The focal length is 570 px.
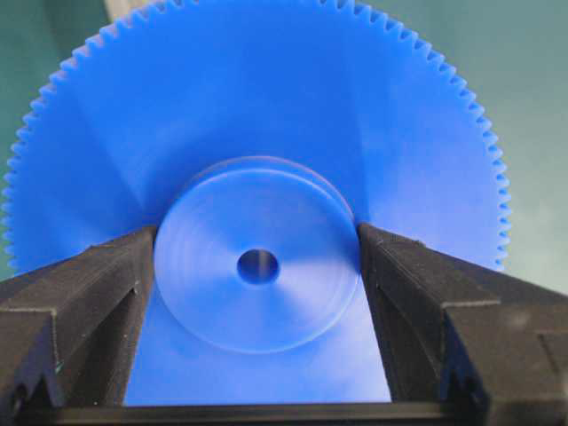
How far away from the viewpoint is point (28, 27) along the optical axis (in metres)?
0.34

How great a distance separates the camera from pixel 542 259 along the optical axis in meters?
0.38

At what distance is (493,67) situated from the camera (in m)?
0.34

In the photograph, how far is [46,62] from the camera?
0.35 meters

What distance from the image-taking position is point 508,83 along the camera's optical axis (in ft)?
1.11

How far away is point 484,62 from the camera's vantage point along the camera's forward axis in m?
0.34

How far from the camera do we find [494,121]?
347mm

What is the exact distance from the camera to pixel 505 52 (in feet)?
1.09

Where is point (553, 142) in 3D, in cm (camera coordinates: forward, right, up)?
(34.9, 17.4, 4.2)

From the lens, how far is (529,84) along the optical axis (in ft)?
1.11
